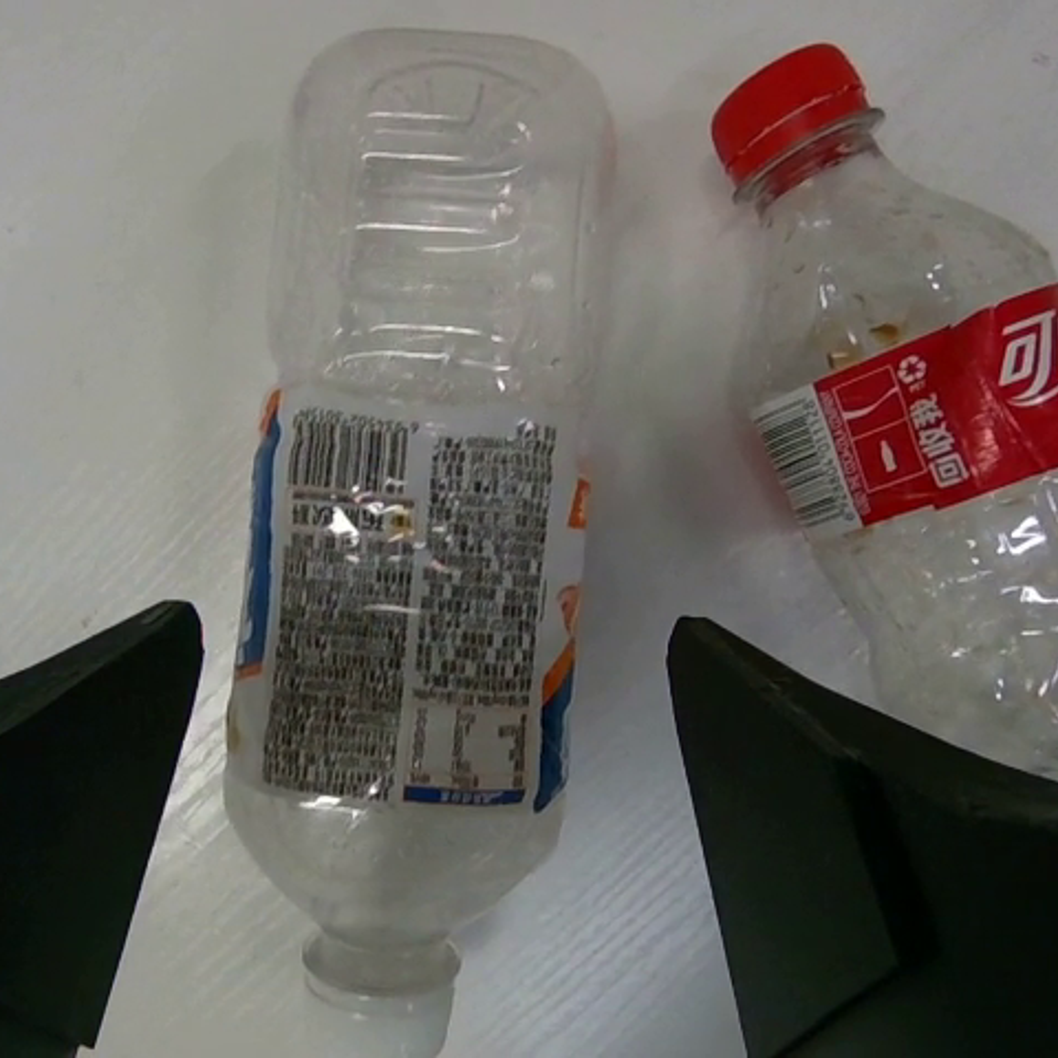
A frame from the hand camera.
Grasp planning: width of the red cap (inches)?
0.7 inches

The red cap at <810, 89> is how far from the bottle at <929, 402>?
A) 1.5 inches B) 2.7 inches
B

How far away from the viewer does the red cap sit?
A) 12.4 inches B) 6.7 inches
B

